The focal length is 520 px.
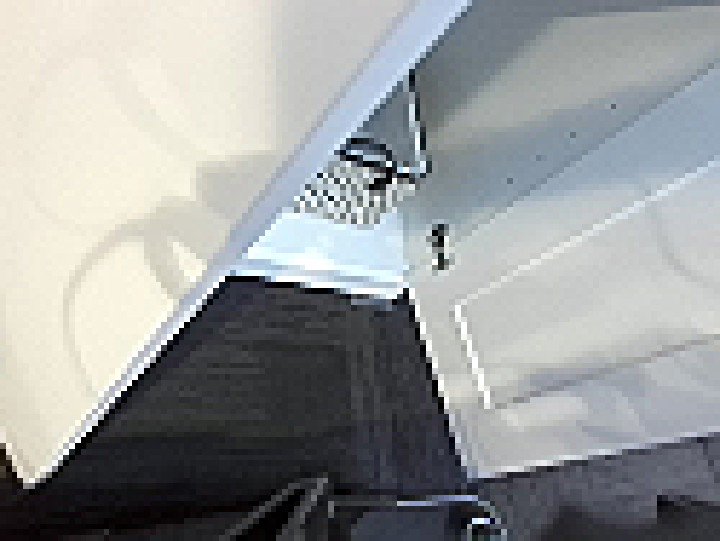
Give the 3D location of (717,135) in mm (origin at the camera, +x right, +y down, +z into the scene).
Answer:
(413, -157, 578)

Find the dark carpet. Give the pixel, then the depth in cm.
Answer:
(302,388), 90.8 cm

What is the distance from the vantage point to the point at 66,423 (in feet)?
1.187

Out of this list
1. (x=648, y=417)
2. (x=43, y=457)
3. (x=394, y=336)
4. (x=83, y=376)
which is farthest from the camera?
(x=394, y=336)

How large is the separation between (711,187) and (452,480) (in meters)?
0.700

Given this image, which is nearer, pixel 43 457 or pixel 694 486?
pixel 43 457

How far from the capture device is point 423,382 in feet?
3.493

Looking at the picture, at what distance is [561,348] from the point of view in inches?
29.74

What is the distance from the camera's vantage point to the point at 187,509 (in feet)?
2.383

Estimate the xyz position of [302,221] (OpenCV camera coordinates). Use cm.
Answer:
(-10.5, -9.0, 96.7)

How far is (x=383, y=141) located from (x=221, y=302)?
386 mm

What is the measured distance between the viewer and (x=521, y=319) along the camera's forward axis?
816mm

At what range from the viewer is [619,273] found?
68.0 cm

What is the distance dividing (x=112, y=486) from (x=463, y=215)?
0.675 m

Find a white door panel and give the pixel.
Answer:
(129, 187)

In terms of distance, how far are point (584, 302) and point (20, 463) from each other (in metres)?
0.711

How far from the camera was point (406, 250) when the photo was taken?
1.055 m

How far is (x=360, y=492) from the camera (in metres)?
0.880

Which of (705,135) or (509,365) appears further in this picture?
(509,365)
